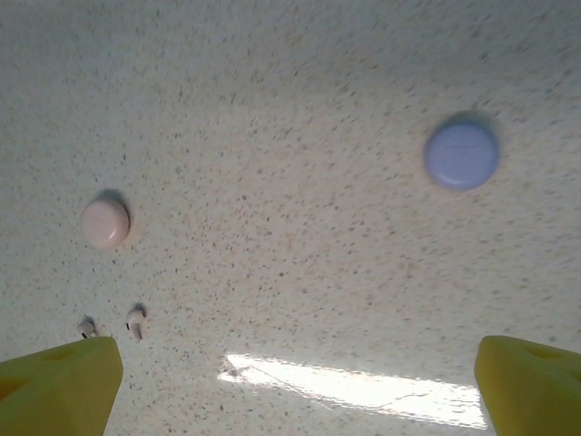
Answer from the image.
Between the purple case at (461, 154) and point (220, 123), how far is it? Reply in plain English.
Close to 20.1 centimetres.
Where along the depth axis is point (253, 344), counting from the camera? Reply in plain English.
Maybe 31.3 centimetres.
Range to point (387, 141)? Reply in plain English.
I'd estimate 28.1 centimetres.
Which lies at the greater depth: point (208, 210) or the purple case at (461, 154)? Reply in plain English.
It's point (208, 210).
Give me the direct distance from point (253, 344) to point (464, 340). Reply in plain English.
Just about 17.1 centimetres.
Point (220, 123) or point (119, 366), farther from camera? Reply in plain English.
Point (220, 123) is the farther one.
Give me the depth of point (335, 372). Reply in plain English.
That's 29.1 centimetres.
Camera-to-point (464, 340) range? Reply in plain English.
Approximately 26.3 centimetres.
